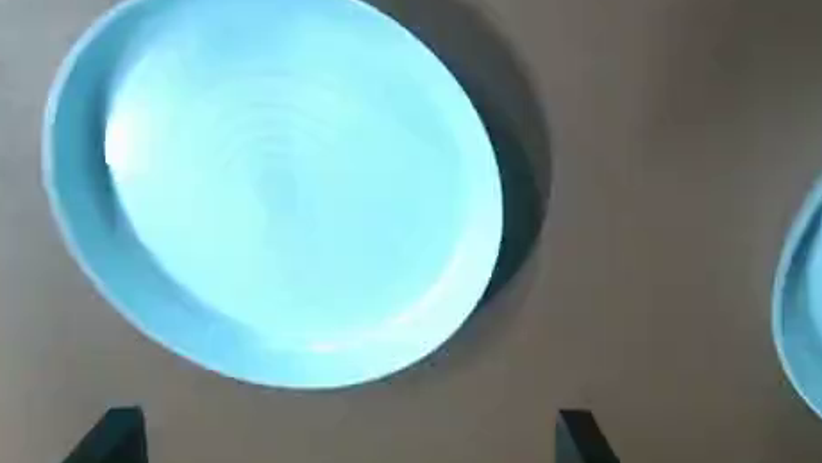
Q1. Not the length, the width: how wide is the blue plate at (x=274, y=186) (centimeters)?
A1. About 19.3 centimeters.

Q2. distance camera the blue plate at (x=274, y=186)
[centimeters]
A2. About 29.8 centimeters.

